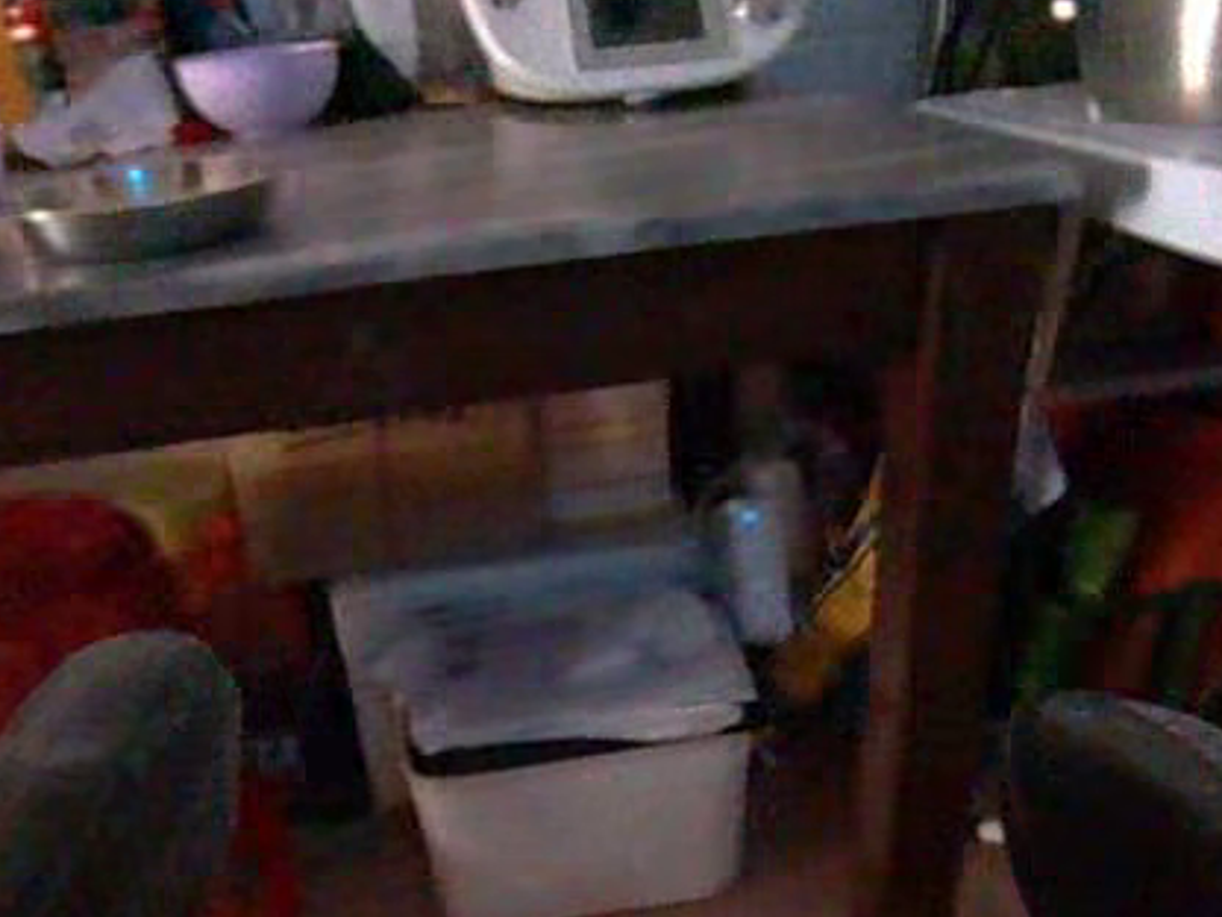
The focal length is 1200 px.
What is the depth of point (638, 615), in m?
1.175
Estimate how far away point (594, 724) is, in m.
1.063
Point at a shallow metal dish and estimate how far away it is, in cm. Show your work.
Pixel: (230, 198)
Endpoints: (26, 225), (267, 191)
Size in the image = sqrt((267 - 26)^2 + (225 - 191)^2) = 243 px
Physical size ≈ 12.6 cm
Distance = focal length * physical size / size in the image = 1200 * 12.6 / 243 = 62.2 cm
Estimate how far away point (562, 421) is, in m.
1.193
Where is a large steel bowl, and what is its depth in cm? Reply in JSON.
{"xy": [1202, 24], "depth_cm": 65.9}
